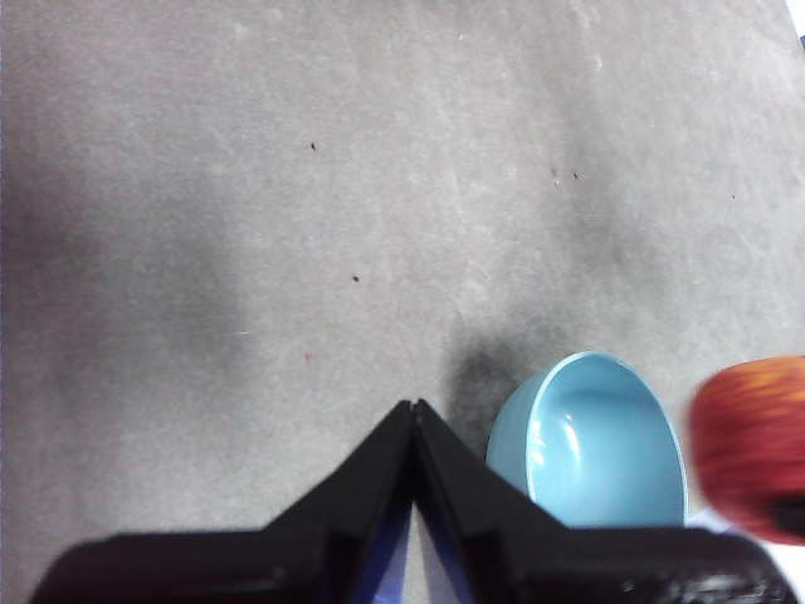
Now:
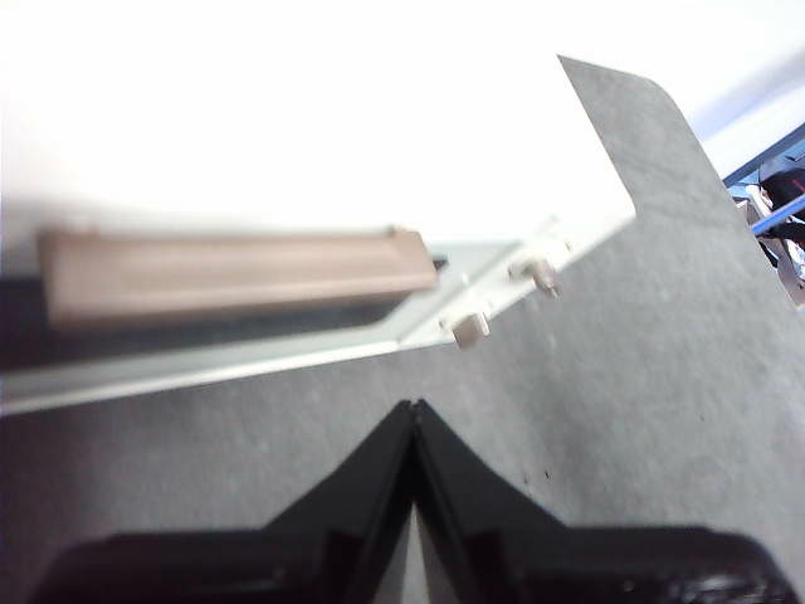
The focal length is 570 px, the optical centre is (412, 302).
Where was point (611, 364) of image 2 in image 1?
[654, 111]
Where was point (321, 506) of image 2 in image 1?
on the gripper
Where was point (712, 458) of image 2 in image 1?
[737, 233]
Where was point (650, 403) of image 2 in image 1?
[687, 161]
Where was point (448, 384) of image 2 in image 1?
[486, 52]
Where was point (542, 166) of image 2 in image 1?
out of view
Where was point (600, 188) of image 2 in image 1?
out of view
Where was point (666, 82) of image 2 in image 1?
out of view
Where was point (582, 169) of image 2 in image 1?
out of view
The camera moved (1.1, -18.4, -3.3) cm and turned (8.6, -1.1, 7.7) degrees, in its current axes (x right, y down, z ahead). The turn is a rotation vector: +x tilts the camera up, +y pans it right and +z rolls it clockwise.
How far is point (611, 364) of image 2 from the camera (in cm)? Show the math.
In image 1: (654, 111)
Lens distortion: small
Without the rotation = (654, 111) rotated by (-8.6, 1.1, -7.7) degrees = (635, 171)
Parallax in y = 171 - 364 = -193 px
Pixels from centre = 171 - 302 = -131 px
Depth = (focal length * move down - pixels from centre * move ahead) / parallax = (570 * (-18.4) - (-131) * (-3.3)) / (-193) = (-10488 - 432.3) / (-193) = -10920.3 / (-193) = 56.6 cm
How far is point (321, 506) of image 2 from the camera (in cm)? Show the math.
In image 1: it moves with the camera, so can't triangulate
Estimated depth ≈ 8.4 cm
